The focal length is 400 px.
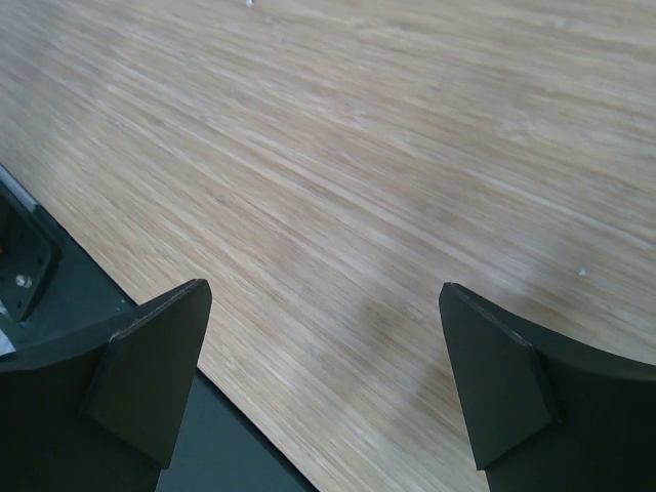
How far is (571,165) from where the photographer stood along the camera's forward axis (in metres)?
0.160

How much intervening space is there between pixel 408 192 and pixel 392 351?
75 millimetres

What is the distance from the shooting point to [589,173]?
0.157 metres

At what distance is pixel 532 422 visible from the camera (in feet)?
0.276

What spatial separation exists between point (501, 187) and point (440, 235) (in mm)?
33

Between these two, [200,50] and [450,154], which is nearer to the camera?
[450,154]

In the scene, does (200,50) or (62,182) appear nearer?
(200,50)

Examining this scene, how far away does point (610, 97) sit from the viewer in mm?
157

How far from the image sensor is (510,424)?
0.307 ft

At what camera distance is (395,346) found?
0.600 ft

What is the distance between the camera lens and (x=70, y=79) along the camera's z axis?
0.355m

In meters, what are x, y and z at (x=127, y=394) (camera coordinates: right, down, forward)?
(-0.047, 0.034, 0.092)

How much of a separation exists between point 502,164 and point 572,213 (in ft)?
0.113

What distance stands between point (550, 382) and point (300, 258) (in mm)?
150

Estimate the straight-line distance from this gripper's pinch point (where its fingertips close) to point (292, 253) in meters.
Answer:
0.071

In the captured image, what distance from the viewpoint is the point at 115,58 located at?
326 mm

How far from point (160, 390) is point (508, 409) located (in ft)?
0.296

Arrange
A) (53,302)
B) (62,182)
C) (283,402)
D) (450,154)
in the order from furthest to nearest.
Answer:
(62,182), (53,302), (283,402), (450,154)

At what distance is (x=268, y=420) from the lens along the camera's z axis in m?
0.209

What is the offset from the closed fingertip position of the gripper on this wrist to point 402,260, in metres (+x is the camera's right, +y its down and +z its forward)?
(0.037, -0.011, 0.038)

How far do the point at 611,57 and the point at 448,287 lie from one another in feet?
0.377

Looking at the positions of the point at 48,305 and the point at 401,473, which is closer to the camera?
the point at 401,473

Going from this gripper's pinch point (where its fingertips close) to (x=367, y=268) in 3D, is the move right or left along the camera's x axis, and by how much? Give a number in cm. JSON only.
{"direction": "right", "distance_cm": 2.1}

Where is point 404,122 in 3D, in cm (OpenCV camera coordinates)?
(3.7, -6.1, 19.7)

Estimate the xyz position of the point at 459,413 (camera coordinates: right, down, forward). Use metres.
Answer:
(0.054, 0.070, 0.166)

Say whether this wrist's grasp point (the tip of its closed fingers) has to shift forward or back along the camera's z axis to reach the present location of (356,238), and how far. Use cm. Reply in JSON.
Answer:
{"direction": "forward", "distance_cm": 5.1}

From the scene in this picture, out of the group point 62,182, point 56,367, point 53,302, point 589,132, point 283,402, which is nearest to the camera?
point 56,367
